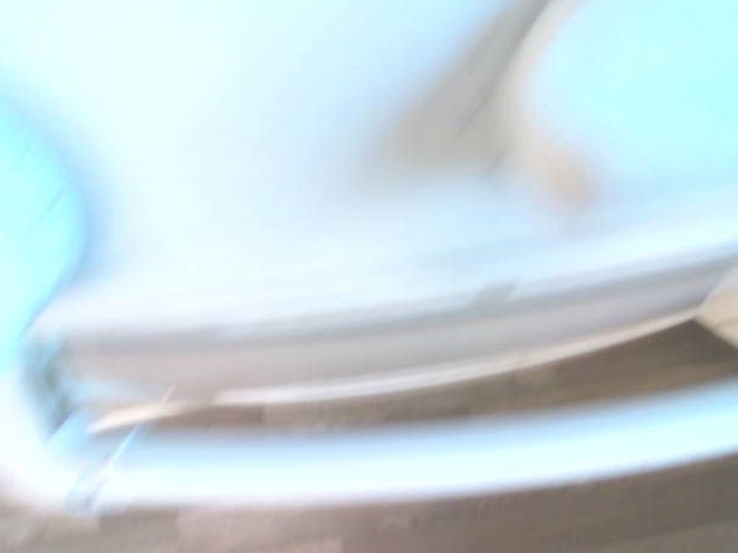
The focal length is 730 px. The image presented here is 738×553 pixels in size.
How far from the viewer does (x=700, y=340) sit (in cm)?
98.5

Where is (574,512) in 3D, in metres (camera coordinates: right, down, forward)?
(0.265, 0.306, 0.953)

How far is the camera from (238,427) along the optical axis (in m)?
0.98

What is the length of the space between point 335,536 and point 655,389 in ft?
1.53

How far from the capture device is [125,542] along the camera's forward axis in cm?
95.6

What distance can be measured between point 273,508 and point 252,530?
3.8 centimetres

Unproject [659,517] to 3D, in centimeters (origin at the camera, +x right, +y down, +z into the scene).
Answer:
(37.4, 31.1, 95.1)

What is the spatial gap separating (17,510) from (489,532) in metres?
0.61

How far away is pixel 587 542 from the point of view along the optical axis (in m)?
0.95

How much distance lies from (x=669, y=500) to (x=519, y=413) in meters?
0.22

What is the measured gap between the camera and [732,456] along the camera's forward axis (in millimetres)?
962

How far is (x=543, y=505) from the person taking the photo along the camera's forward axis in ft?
3.13

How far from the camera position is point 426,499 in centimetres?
95.9

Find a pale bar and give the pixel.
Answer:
[382, 334]

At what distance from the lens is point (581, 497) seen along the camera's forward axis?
95.6 cm
